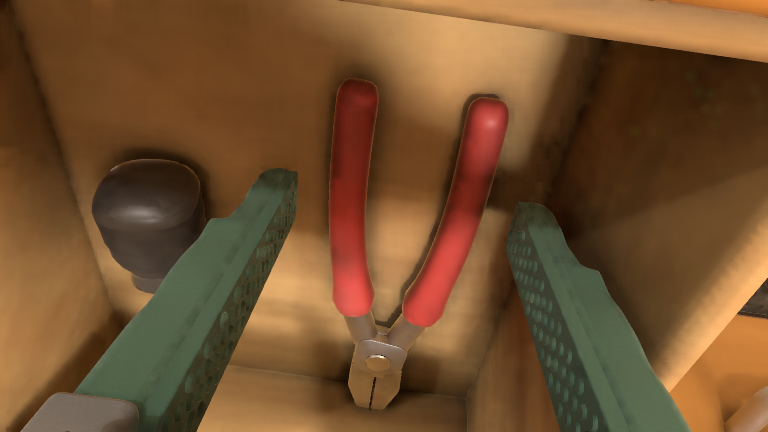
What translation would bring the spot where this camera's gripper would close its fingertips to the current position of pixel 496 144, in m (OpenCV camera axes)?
(0.029, -0.020, -0.005)

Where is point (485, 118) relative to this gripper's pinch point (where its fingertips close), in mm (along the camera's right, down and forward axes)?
(24, -27, -10)

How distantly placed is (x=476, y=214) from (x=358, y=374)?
0.110m

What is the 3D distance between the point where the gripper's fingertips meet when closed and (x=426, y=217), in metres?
0.034

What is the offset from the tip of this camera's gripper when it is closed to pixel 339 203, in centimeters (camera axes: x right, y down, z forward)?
(-2.2, -0.2, 1.4)

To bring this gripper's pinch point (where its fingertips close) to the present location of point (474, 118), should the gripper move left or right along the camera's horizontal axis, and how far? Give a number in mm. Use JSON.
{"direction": "right", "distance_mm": 21}

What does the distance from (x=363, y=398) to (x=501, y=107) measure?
0.166 metres

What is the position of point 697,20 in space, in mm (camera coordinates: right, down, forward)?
(36, -23, 61)

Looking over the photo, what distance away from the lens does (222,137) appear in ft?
0.608

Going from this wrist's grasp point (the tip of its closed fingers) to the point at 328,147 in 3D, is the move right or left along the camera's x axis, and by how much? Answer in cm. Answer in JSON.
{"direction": "left", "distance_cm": 2.6}

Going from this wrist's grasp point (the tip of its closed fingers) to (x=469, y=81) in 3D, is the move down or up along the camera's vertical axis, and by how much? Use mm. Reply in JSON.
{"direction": "up", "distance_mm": 40}

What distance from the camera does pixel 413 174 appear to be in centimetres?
18.8

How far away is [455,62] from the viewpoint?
0.526 ft

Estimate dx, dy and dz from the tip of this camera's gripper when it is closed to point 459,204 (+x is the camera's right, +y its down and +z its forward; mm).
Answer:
(19, -2, 11)

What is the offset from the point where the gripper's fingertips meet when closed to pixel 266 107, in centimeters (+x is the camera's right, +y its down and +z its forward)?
(-4.5, -3.4, 0.8)

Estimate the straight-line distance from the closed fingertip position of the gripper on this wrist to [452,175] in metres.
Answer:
0.029

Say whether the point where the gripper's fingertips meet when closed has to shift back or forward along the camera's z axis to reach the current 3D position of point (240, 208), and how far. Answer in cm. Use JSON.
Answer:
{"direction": "back", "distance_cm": 3.1}

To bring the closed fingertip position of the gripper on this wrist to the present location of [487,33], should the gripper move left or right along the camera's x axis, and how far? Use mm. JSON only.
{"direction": "right", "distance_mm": 24}

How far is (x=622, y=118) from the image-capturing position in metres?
0.136
